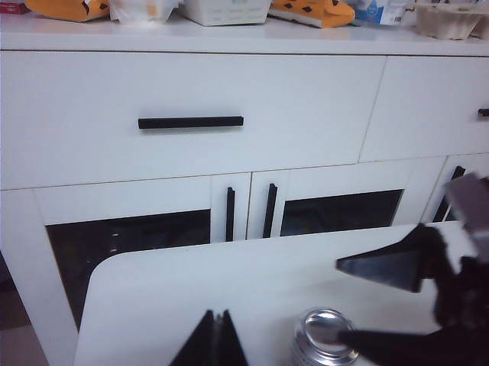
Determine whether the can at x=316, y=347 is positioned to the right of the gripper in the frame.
yes
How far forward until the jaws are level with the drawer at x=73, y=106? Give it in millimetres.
382 mm
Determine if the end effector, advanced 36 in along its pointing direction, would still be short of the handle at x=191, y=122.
no
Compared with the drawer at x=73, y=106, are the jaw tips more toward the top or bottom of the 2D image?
bottom
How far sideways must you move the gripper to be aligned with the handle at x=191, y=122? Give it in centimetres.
left by 8.0 cm
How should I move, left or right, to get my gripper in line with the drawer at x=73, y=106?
left
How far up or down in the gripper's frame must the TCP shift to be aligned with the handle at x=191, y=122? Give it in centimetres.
down by 8.4 cm
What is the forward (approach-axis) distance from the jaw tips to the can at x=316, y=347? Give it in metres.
0.146 m
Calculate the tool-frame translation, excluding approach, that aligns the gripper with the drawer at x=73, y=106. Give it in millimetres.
left by 226 mm, then down by 53 mm
